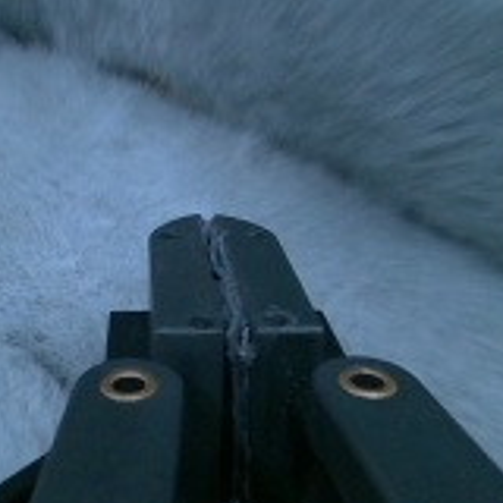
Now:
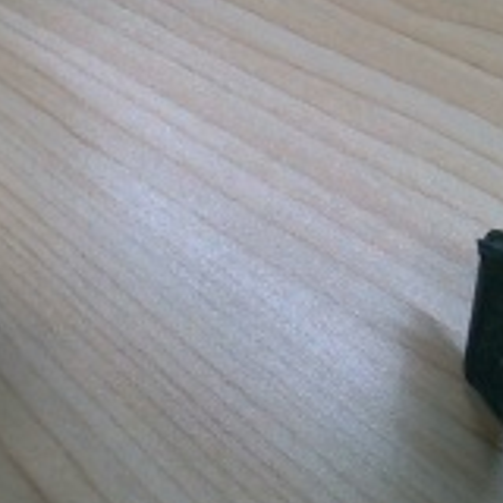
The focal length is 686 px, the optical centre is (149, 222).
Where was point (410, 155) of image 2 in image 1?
out of view
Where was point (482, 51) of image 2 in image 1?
out of view
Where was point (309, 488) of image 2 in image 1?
out of view
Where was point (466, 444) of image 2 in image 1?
out of view
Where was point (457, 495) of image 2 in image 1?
out of view
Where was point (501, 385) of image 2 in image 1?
on the gripper
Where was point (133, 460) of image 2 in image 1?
out of view
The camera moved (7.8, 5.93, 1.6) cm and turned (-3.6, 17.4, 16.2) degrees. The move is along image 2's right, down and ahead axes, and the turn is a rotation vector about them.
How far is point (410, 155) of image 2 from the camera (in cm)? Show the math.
In image 1: out of view, so can't triangulate
Depth ≈ 12.3 cm
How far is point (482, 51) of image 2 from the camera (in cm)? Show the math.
In image 1: out of view, so can't triangulate
Depth ≈ 13.5 cm
